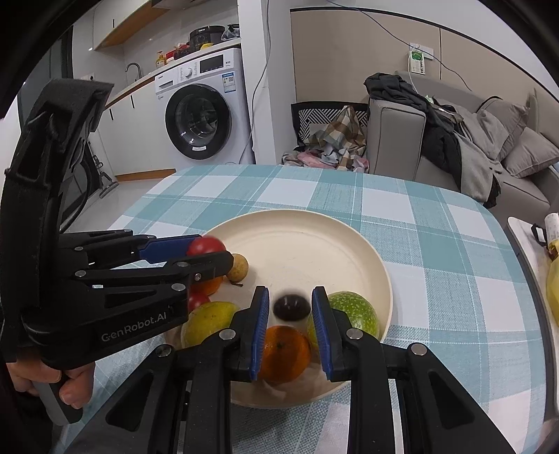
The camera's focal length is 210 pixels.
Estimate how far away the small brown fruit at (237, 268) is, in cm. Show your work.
Actual size ≈ 2.8 cm
Endpoints: (233, 284), (242, 255)
Size in the image = √((242 − 233)² + (284 − 255)²) = 30 px
Distance = focal length × actual size / size in the image = 210 × 2.8 / 30 = 19.6 cm
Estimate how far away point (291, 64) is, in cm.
106.2
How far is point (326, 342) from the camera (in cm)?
7.4
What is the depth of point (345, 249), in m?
0.209
